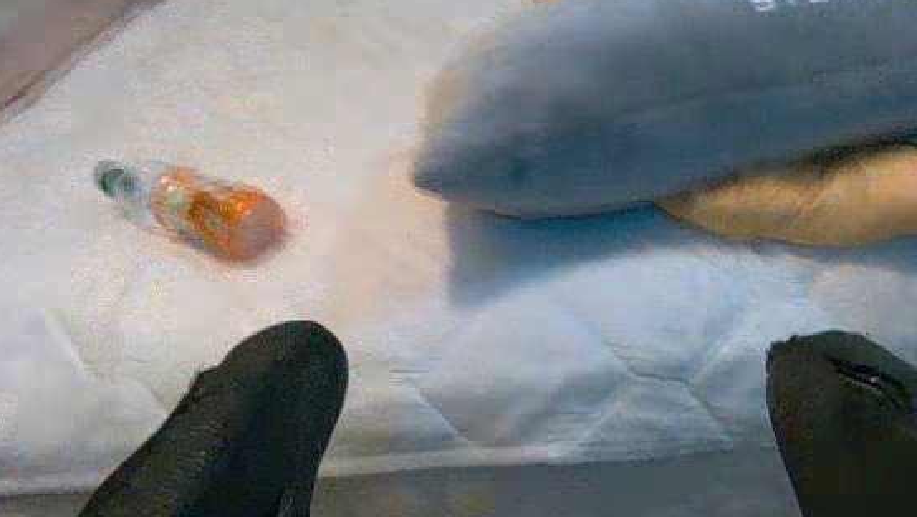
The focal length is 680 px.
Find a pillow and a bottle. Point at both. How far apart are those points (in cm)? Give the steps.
Pillow: pixel (879, 193), depth: about 42.2 cm
Bottle: pixel (227, 217), depth: about 49.6 cm
Difference in the image plane: about 43.6 cm
Depth difference = 49.6 - 42.2 = 7.4 cm
Straight-line distance = sqrt(difference in the image plane^2 + depth difference^2) = sqrt(43.6^2 + 7.4^2) = 44.2 cm
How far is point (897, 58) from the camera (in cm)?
39.4
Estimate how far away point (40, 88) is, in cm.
87.8
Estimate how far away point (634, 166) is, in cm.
42.5
